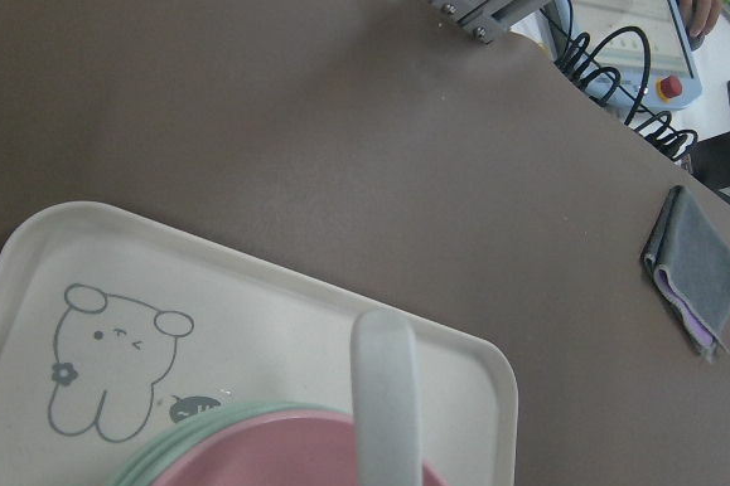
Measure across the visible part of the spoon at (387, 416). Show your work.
Physical size ≈ 1.5 cm
Endpoints: (354, 418), (419, 415)
Apparent size = √((419 - 354)² + (418 - 415)²) = 65 px
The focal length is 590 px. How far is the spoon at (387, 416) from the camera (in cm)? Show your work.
Depth = focal length × physical size / apparent size = 590 × 1.5 / 65 = 13.6 cm
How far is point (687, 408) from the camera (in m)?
0.51
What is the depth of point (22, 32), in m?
0.28
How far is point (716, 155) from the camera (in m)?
0.81
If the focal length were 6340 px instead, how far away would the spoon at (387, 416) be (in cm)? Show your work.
Depth = focal length × physical size / apparent size = 6340 × 1.5 / 65 = 146.3 cm
